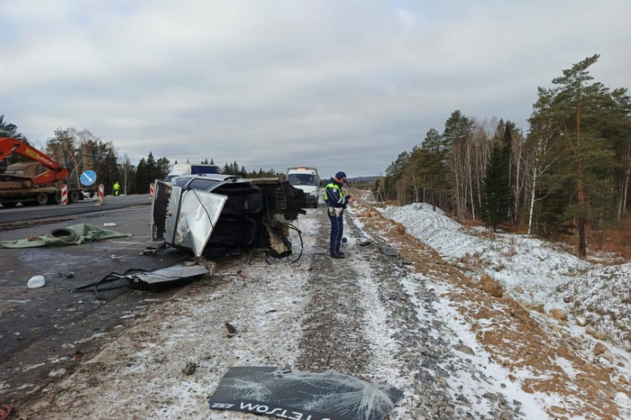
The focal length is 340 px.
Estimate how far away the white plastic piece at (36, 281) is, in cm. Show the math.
Edge pixels: (26, 282), (46, 282)
Actual size ≈ 32.0 cm
Size in the image = 46 - 26 = 20 px
Depth = focal length * actual size / size in the image = 340 * 32.0 / 20 = 544.0 cm
